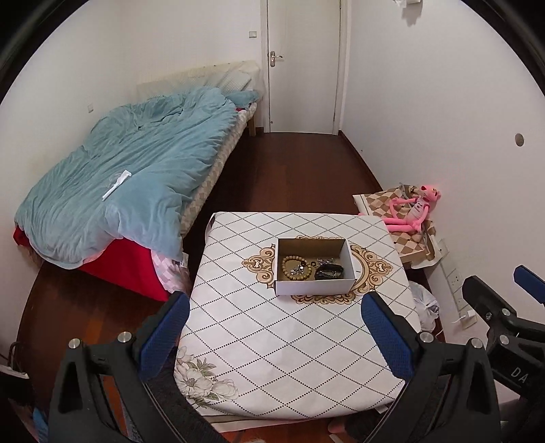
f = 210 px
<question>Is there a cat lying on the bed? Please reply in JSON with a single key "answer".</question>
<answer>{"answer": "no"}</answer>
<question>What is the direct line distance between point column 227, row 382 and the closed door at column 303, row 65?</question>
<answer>259.4 centimetres</answer>
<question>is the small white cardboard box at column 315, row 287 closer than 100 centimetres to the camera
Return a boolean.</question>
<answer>true</answer>
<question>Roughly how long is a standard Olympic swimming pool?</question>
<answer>An Olympic swimming pool is 50 metres long.</answer>
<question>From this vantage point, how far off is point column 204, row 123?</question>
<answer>100.2 centimetres</answer>
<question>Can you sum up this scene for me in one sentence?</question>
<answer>A robot with black and blue arms faces a table with a patterned white cover and an open box on it, in a bedroom with an unmade bed and a white door.</answer>
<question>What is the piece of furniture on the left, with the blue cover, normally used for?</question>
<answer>Sleeping or resting</answer>
